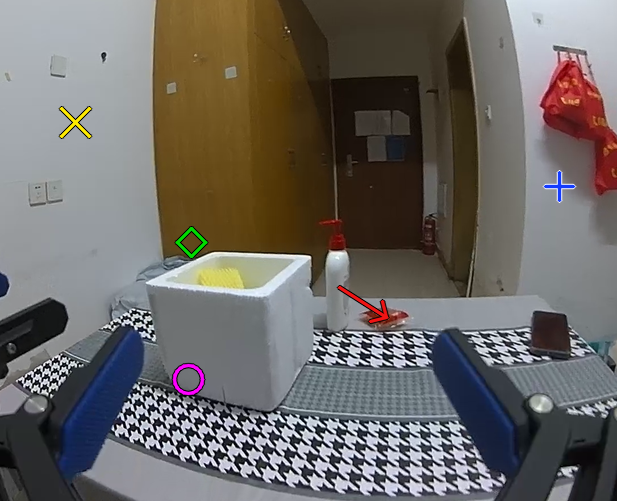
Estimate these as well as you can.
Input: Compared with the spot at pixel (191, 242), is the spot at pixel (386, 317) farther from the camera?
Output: No.
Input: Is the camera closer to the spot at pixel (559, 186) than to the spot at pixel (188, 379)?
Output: No.
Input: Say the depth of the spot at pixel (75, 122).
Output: Approx. 45.1in.
